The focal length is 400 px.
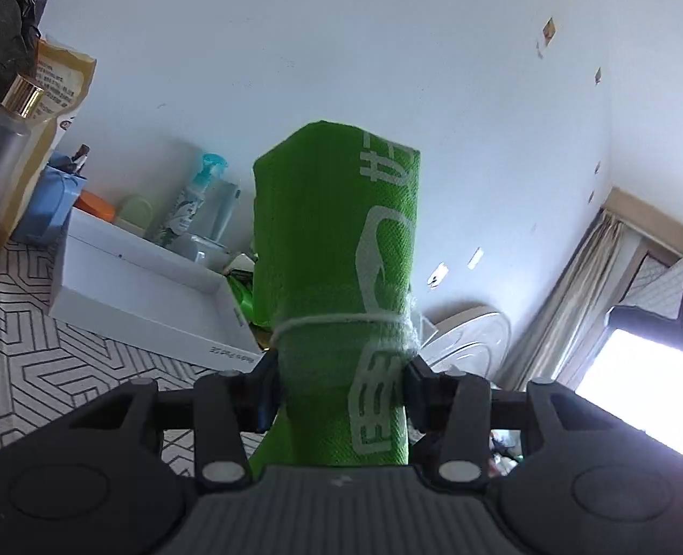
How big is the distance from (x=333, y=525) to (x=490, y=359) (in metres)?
2.35

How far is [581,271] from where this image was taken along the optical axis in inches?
106.56

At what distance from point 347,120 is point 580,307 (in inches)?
103.91

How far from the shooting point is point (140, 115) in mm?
508

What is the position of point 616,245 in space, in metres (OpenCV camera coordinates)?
(2.208, -0.238, 2.669)

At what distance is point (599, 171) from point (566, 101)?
3.827 feet

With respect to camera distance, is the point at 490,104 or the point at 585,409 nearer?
the point at 585,409

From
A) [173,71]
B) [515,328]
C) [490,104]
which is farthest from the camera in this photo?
[515,328]

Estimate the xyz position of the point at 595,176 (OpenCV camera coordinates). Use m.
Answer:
(1.722, -0.665, 2.263)

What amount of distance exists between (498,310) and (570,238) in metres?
1.10

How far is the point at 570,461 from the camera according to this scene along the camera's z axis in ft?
0.19

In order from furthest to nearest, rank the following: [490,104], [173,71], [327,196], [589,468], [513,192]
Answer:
1. [513,192]
2. [490,104]
3. [173,71]
4. [327,196]
5. [589,468]

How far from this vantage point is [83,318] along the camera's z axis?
341mm

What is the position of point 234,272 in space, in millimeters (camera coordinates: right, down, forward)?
(-178, -9, 655)

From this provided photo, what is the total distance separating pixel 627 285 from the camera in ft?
8.41

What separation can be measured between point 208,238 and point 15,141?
427 millimetres

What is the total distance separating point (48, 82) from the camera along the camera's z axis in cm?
29.2

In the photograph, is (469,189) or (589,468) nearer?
(589,468)

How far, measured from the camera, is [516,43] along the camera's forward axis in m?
1.00

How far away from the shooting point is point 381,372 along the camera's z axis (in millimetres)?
118

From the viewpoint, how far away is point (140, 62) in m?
0.46

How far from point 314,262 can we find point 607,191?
3437 mm

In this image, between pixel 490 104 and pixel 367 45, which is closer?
pixel 367 45
